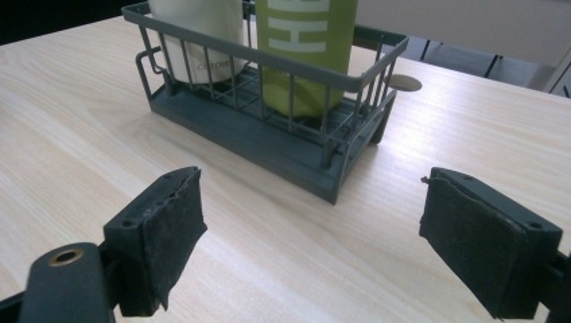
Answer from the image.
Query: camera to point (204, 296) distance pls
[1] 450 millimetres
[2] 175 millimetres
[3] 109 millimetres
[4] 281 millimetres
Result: 2
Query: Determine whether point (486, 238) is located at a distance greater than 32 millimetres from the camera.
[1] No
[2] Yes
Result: 2
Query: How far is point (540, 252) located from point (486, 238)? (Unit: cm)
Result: 1.0 centimetres.
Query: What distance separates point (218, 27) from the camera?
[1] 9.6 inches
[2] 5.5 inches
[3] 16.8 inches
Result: 1
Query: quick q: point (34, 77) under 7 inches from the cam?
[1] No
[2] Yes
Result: 1
